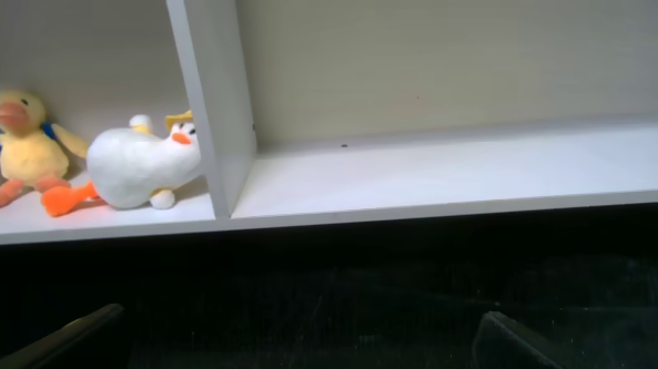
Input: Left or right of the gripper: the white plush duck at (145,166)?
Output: Left.
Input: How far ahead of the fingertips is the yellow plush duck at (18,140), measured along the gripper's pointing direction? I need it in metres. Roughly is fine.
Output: Roughly 0.31 metres.
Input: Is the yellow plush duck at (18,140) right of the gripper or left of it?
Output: Left.
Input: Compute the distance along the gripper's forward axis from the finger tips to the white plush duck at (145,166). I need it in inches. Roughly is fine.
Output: Roughly 9 inches.
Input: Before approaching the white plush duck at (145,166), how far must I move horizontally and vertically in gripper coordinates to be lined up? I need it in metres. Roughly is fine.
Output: 0.15 metres left, 0.05 metres down.
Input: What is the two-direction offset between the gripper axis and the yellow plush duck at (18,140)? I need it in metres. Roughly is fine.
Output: 0.32 metres left, 0.05 metres down.
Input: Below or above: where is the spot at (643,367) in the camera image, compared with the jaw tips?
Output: Below.
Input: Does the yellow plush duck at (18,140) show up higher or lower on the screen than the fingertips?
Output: Higher.
